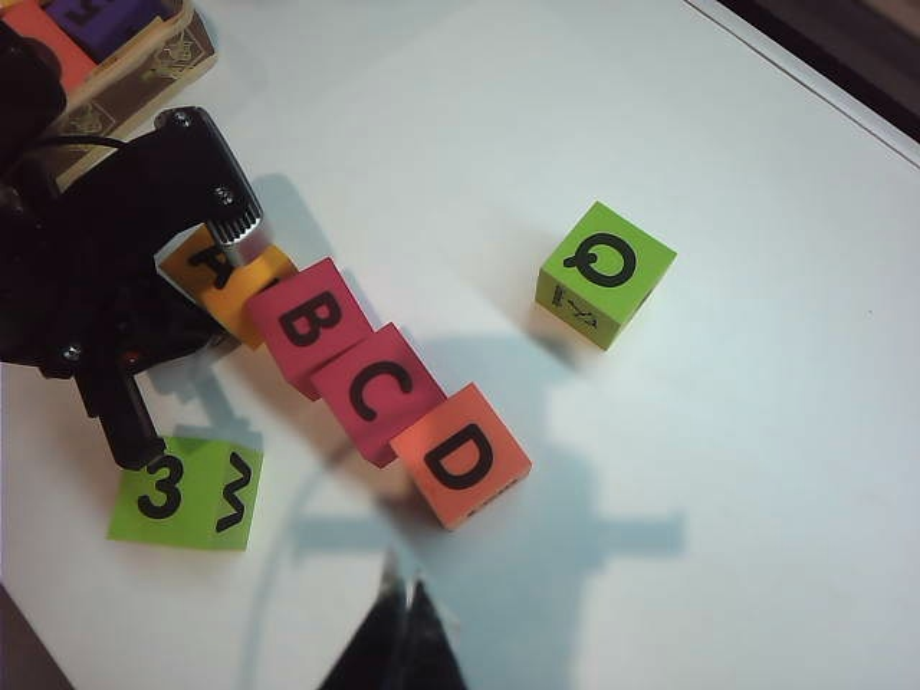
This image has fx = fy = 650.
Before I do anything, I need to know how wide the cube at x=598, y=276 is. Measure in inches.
Roughly 2.1 inches.

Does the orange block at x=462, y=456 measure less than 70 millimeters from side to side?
Yes.

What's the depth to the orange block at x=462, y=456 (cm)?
Roughly 31.4 centimeters.

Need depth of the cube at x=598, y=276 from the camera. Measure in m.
Roughly 0.339 meters.

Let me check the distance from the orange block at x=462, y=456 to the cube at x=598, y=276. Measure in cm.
Roughly 11.6 centimeters.

